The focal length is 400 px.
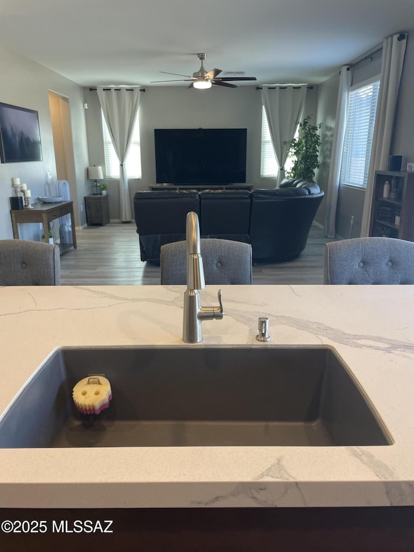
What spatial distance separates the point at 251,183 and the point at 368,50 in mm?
3437

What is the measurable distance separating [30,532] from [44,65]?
20.5ft

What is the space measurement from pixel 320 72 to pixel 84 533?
7053mm

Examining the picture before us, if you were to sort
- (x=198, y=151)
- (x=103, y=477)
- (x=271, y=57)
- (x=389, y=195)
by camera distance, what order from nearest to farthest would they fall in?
(x=103, y=477), (x=389, y=195), (x=271, y=57), (x=198, y=151)

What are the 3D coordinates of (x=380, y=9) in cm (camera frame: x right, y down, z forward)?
(151, -233, 351)

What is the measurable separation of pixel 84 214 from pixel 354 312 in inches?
275

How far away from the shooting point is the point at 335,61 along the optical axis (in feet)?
18.4

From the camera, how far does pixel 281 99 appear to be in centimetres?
754

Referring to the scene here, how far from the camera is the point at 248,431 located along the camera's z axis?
1.05 m

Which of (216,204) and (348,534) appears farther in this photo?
(216,204)

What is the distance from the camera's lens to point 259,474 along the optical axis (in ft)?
2.08

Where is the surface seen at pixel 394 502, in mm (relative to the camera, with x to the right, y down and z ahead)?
(287, 346, 615)

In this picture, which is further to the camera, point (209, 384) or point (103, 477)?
point (209, 384)

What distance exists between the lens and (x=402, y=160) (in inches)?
166

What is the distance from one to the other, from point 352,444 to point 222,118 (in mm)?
7680

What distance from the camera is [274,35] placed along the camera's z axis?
4.32 meters

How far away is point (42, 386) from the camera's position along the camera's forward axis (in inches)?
37.4

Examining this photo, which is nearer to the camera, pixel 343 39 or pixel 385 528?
pixel 385 528

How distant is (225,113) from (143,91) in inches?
62.4

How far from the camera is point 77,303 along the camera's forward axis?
53.8 inches

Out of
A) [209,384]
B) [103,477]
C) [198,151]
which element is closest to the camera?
[103,477]

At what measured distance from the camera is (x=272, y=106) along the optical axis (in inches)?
298

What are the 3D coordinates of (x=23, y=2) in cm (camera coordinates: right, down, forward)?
(-149, -222, 326)
